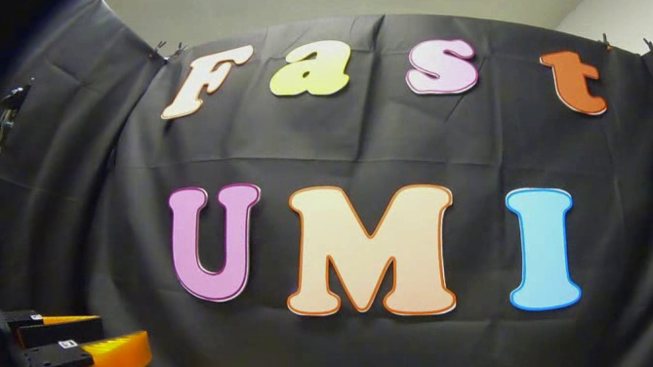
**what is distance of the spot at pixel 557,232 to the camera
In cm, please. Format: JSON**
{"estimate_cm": 54.2}

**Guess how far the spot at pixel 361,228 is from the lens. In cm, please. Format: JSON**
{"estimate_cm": 65.2}

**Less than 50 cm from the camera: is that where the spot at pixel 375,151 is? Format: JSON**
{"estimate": false}

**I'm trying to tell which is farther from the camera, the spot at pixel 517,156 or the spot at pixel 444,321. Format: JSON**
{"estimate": "spot at pixel 517,156"}

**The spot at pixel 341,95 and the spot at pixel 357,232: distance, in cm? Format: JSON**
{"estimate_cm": 41.3}

